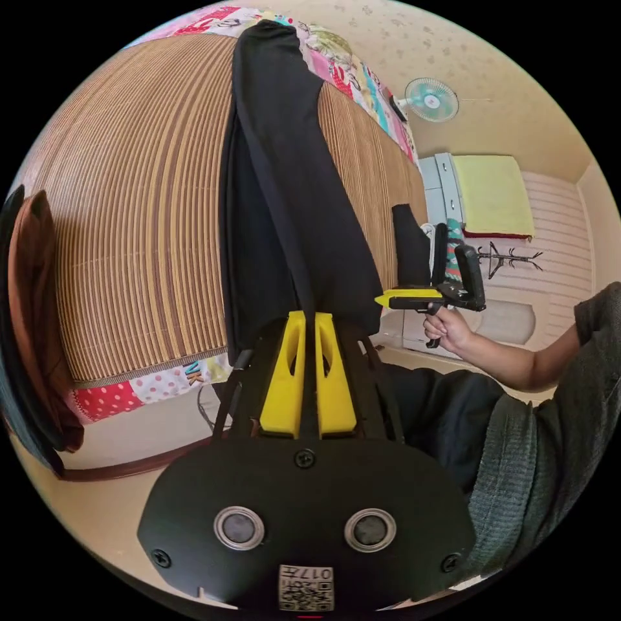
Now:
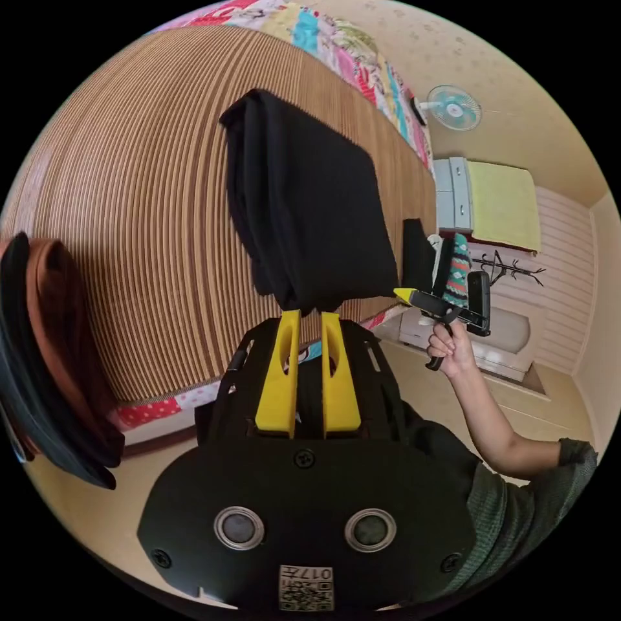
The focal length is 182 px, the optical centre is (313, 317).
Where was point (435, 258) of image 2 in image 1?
[430, 246]
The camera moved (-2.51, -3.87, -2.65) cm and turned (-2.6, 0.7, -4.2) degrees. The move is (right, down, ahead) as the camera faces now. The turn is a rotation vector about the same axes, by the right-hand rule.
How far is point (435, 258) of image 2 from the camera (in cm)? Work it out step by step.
Match in image 1: (430, 246)
Lens distortion: too large to triangulate
Depth: about 68.3 cm
